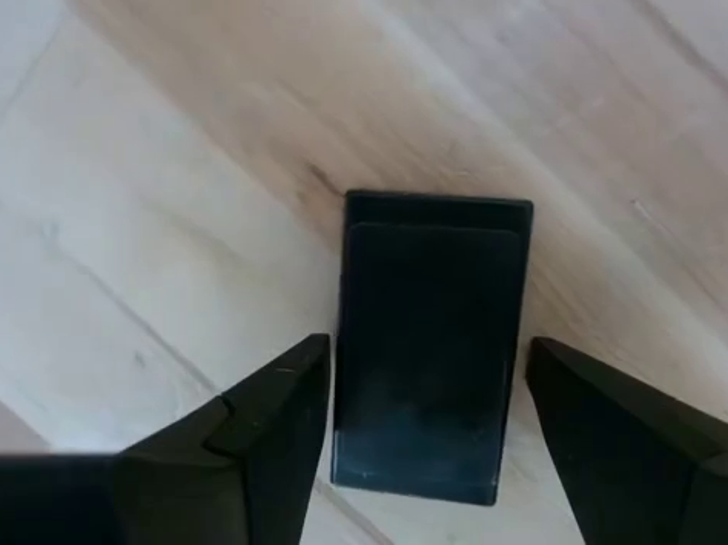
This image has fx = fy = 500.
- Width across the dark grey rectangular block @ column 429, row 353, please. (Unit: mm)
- I'd say 37 mm.
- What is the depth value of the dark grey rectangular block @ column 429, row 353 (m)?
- 0.103 m from the camera.
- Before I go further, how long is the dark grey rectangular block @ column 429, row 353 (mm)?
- About 65 mm.
